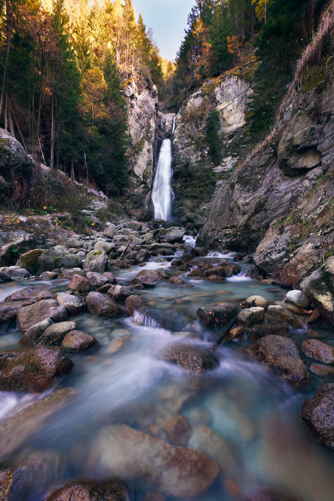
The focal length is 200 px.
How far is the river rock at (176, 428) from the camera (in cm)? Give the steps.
Opposite edges: (177, 414), (177, 445)
Physical size ≈ 30.5 cm
Apparent size = 445 - 414 = 31 px
Distance from the camera = focal length * physical size / apparent size = 200 * 30.5 / 31 = 196.8 cm
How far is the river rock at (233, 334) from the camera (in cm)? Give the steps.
Opposite edges: (224, 339), (246, 327)
Physical size ≈ 40.8 cm
Apparent size = sqrt((246 - 224)^2 + (339 - 327)^2) = 25 px
Distance from the camera = focal length * physical size / apparent size = 200 * 40.8 / 25 = 326.4 cm
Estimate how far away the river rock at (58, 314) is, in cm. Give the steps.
Opposite edges: (46, 314), (67, 314)
Physical size ≈ 39.6 cm
Apparent size = 67 - 46 = 21 px
Distance from the camera = focal length * physical size / apparent size = 200 * 39.6 / 21 = 377.1 cm
